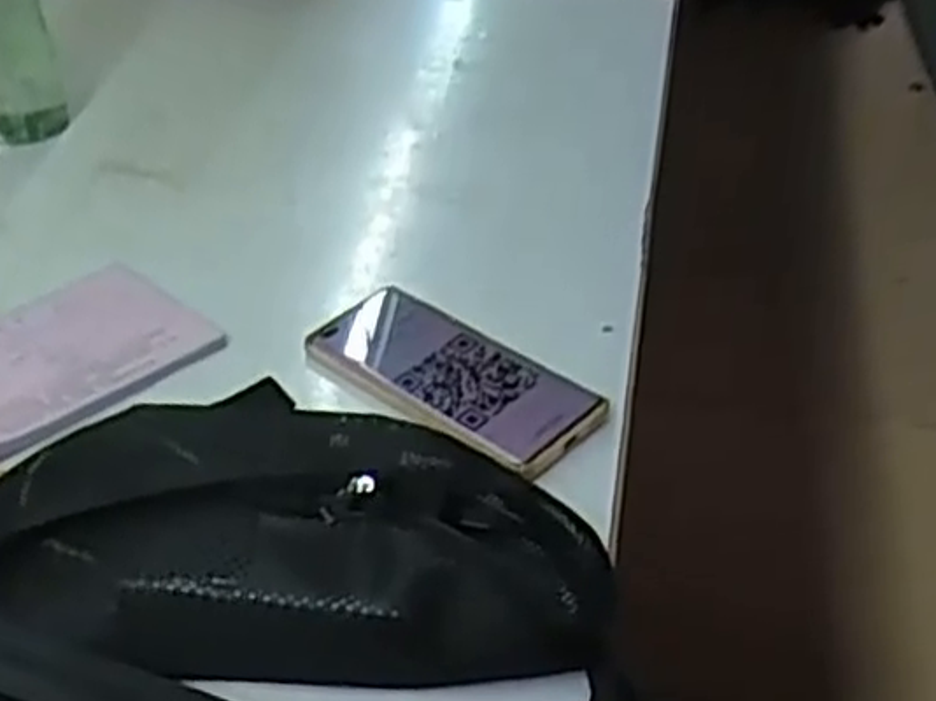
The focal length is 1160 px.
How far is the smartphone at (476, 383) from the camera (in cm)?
65.3
